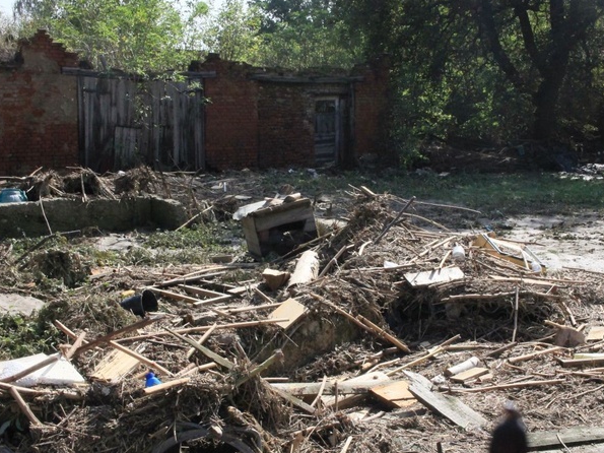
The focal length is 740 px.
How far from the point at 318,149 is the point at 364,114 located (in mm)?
1659

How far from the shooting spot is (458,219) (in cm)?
1188

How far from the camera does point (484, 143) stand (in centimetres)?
2261

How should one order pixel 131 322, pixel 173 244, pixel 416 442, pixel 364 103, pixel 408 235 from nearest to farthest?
pixel 416 442, pixel 131 322, pixel 408 235, pixel 173 244, pixel 364 103

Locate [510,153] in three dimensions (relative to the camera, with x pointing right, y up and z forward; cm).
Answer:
(619, 216, 2189)

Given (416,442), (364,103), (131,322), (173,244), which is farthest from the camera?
(364,103)

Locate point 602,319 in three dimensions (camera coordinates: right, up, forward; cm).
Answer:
(276, -85, 673)

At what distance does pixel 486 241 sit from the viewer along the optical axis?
7883mm

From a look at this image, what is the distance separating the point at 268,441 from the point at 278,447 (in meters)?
0.07

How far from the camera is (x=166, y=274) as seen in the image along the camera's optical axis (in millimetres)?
7390

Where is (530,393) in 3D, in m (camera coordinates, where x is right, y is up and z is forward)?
(1.58, -1.16, 5.09)

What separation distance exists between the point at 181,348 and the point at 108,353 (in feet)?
1.62

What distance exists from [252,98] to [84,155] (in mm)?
4497

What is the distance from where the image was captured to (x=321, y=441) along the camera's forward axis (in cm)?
456

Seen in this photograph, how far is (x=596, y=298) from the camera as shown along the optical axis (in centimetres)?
722

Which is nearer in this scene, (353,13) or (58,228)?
(58,228)

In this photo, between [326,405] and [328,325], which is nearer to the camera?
[326,405]

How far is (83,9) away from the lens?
21424 mm

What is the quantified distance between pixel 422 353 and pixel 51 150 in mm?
11922

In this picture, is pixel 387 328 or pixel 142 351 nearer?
pixel 142 351

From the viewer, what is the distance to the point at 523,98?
67.2 feet

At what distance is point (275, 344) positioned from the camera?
5660 millimetres

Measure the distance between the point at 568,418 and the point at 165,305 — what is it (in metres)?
3.44
